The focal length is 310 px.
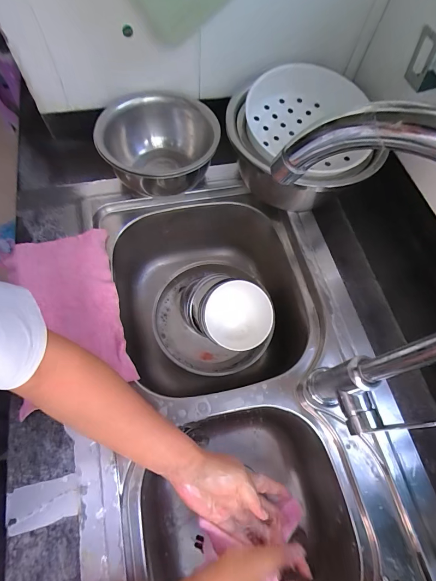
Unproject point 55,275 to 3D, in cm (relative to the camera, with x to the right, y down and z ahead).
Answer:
(-26.3, -2.5, 49.9)

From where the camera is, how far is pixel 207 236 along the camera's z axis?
69.6 cm

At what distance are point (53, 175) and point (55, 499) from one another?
541 millimetres

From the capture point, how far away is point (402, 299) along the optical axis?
0.65 m

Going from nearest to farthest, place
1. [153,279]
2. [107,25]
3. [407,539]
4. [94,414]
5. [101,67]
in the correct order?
[94,414], [407,539], [107,25], [101,67], [153,279]

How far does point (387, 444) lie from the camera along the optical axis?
58.4cm

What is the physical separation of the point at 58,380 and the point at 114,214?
1.161 feet

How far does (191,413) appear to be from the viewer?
453mm

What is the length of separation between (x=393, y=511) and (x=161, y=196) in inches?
23.37

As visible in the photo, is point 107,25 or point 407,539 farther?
point 107,25

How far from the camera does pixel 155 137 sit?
0.58 meters

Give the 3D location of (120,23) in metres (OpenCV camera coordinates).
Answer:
(-0.145, -0.395, 0.458)

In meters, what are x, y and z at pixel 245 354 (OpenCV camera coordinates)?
(0.054, 0.127, 0.616)

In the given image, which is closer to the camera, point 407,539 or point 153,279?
point 407,539

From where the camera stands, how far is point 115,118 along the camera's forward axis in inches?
21.53

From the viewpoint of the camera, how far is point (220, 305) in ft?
1.91

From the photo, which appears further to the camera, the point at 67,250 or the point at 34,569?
the point at 67,250

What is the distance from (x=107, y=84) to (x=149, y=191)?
0.798ft

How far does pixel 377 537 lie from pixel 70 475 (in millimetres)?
400

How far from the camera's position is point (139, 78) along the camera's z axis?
1.891ft

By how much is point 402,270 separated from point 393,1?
458 mm

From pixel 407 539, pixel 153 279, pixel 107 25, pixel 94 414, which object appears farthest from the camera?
pixel 153 279

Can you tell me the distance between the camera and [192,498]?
365mm
